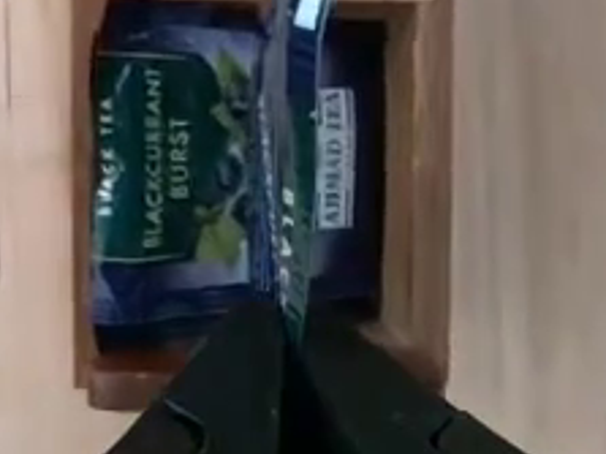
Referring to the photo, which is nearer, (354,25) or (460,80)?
(354,25)

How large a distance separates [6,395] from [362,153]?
114 mm

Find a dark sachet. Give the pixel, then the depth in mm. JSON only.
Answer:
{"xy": [164, 197], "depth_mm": 176}

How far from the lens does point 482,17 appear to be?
230 millimetres

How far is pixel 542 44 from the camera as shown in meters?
0.232

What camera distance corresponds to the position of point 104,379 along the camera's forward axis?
16.9 centimetres

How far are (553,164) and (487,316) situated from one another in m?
0.043

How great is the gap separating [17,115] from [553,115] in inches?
5.44

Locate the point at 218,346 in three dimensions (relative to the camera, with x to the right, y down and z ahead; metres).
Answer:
(-0.009, 0.012, 0.089)

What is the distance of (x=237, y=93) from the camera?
18.0 cm

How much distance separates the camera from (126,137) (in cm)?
17.2

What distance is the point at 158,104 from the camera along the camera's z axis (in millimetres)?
174

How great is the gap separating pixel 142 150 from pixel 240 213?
0.96 inches

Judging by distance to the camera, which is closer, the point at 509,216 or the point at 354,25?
the point at 354,25

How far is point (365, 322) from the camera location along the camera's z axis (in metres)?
0.192

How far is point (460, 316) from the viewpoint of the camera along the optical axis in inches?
9.30

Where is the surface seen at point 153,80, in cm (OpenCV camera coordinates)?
(-3.0, -2.9, 17.3)
